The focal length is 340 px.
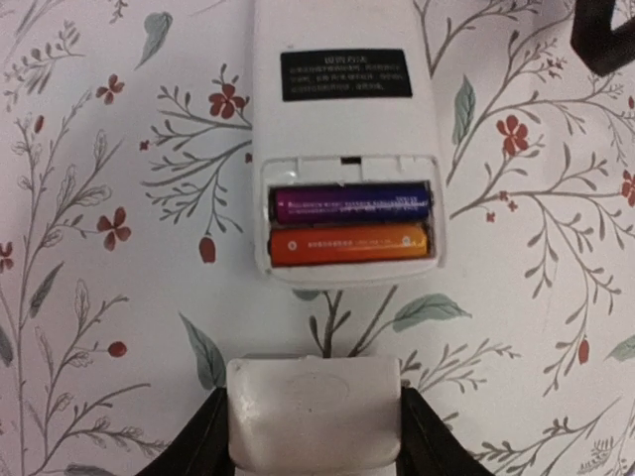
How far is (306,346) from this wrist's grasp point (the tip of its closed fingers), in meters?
0.02

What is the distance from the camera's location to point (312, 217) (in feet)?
0.30

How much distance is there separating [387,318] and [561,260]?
0.07 m

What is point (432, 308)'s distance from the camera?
0.10 metres

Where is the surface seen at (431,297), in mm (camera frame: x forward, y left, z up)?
(102, -37, -20)

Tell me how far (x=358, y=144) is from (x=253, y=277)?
0.05 metres

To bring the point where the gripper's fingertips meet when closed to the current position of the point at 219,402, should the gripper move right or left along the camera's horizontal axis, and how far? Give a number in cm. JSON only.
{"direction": "left", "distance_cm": 2.7}

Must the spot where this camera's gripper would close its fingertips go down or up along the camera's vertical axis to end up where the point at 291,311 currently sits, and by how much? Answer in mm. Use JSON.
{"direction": "up", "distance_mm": 29}

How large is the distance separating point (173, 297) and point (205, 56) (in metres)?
0.09

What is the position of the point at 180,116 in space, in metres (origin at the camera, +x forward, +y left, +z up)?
(0.106, 0.046, 0.040)

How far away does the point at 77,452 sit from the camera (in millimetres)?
95

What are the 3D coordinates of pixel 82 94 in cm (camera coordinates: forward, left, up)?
(10.6, 9.3, 5.5)

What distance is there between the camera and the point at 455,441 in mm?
63

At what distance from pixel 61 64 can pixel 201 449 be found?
0.16 m

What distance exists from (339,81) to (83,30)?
12.2 cm

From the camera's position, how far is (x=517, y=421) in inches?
3.91

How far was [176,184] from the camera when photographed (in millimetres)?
104

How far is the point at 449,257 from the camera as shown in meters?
0.10

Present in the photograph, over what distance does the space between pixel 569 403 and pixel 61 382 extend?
204mm

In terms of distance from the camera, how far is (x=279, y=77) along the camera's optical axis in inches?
3.53

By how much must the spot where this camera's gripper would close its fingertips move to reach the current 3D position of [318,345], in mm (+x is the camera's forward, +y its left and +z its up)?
(8, -1, 18)

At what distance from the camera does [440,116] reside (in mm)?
107
